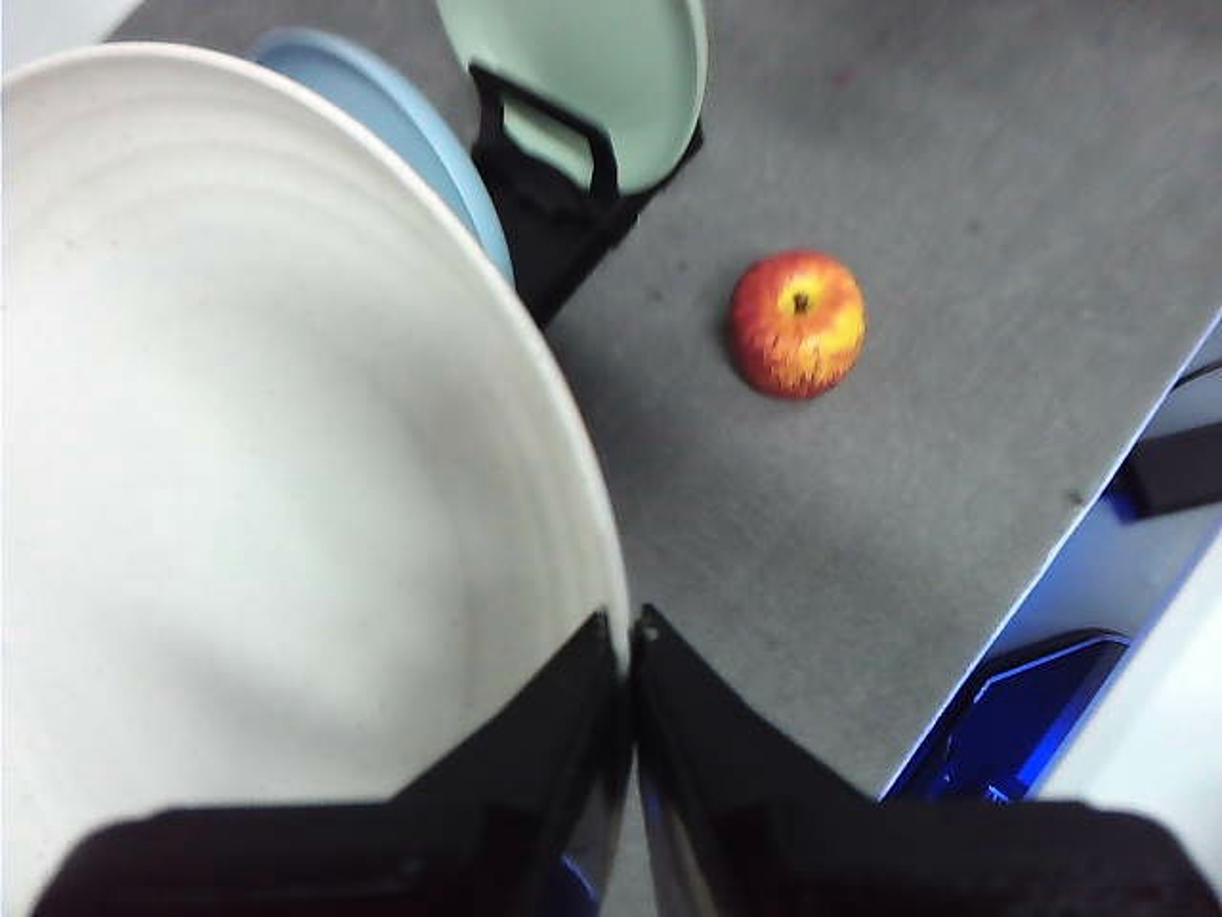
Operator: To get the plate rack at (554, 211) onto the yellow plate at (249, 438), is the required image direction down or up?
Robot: Down
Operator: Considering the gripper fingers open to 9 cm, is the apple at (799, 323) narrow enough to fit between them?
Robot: Yep
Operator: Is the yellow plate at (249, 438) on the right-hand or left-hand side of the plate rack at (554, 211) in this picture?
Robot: Left
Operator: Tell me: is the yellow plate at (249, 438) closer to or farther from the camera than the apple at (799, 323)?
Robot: Closer
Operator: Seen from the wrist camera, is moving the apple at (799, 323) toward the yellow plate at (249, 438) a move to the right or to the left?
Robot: Left
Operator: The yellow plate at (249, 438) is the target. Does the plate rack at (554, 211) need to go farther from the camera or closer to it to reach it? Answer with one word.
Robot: Closer
